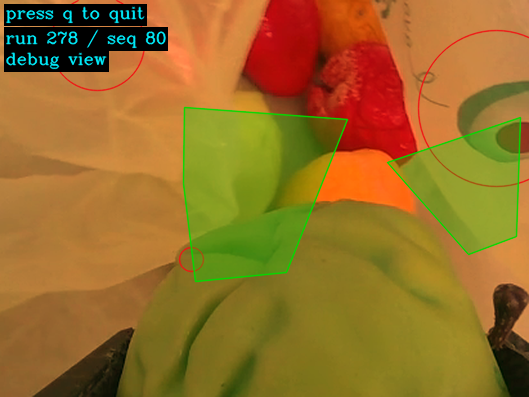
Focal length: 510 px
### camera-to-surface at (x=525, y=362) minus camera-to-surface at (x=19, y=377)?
-119 millimetres.

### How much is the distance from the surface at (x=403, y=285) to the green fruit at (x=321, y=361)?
21 millimetres.

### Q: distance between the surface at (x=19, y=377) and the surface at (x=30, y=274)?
39 millimetres.

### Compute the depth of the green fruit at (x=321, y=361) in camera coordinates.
70 millimetres.

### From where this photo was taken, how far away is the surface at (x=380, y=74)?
246 millimetres.

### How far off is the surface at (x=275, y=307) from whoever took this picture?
77 millimetres.

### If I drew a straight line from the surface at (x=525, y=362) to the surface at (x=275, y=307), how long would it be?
39 millimetres.

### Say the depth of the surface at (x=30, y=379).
195 millimetres.

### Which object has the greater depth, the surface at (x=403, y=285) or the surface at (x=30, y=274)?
The surface at (x=30, y=274).

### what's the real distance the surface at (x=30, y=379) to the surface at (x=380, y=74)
200 millimetres.

